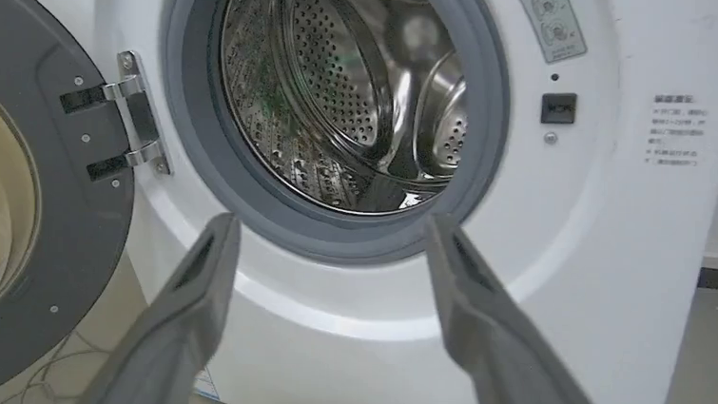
- The spot at pixel x=712, y=145 is it farther from camera than the spot at pixel x=693, y=361? (yes/no)
- No
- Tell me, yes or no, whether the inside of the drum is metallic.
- Yes, the inside of the drum is metallic.
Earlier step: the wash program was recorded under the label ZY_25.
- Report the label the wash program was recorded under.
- ZY_25
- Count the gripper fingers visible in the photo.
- There are two gripper fingers visible.
- Which is further off, the spot at pixel x=99, y=338 or the white washing machine at x=630, y=260?
- The spot at pixel x=99, y=338, it's more distant.
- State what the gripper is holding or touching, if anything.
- The gripper is not holding anything.
